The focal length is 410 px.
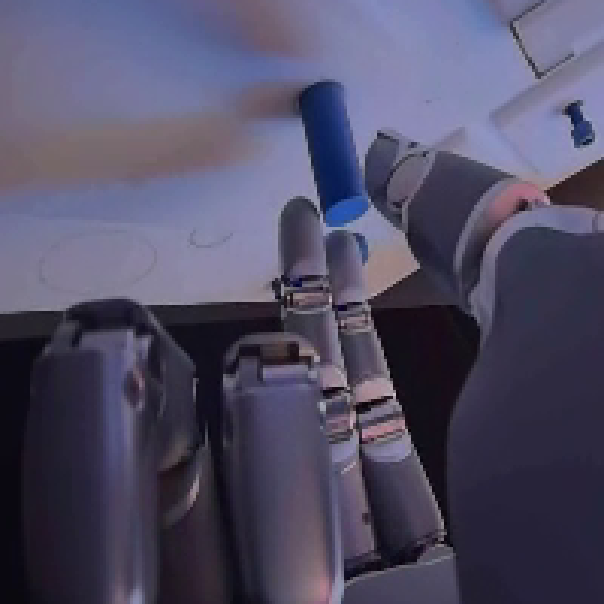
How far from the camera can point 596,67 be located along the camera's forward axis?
14.9 centimetres

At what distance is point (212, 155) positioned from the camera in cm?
17.2

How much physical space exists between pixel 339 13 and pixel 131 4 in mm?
64

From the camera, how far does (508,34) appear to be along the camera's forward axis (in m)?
0.139

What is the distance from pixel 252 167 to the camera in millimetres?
188

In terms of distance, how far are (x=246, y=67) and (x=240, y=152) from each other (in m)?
0.042

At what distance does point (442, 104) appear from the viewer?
0.575 ft

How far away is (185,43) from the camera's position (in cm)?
12.1

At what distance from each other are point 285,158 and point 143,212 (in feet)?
0.230

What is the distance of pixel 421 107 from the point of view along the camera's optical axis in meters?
0.174

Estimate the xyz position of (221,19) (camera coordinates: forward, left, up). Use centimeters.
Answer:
(11.7, 2.9, 6.7)

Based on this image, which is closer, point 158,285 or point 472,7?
point 472,7

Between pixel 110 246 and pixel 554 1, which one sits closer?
pixel 554 1

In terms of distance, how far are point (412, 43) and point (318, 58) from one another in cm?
3.6

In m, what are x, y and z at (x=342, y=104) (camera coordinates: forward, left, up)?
(0.134, -0.012, 0.054)

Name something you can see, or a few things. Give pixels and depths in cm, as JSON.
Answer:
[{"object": "peg", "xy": [330, 155], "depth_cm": 12.7}]

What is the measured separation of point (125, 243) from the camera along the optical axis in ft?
0.689

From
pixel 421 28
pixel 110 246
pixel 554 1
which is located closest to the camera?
pixel 554 1
